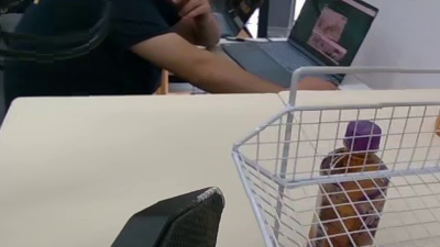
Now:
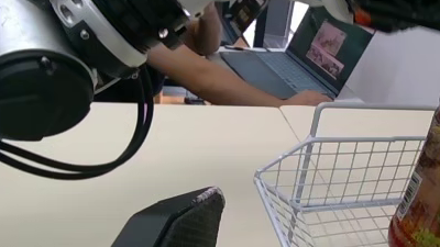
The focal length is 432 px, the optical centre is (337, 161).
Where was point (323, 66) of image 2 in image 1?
[326, 52]
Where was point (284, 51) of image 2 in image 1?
[286, 39]
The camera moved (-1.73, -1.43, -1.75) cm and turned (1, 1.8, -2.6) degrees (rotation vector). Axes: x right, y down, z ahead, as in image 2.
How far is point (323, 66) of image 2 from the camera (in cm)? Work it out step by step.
Match in image 1: (326, 52)
Lens distortion: small
Corrected for the turn = (326, 52) rotated by (-1, -1.8, 2.6) degrees = (317, 59)
Disparity in y = 59 − 66 = -7 px, too small to triangulate
Depth ≈ 124.2 cm
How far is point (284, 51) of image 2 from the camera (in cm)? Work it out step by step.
Match in image 1: (286, 39)
Lens distortion: small
Corrected for the turn = (286, 39) rotated by (-1, -1.8, 2.6) degrees = (278, 44)
Disparity in y = 44 − 51 = -7 px, too small to triangulate
Depth ≈ 140.8 cm
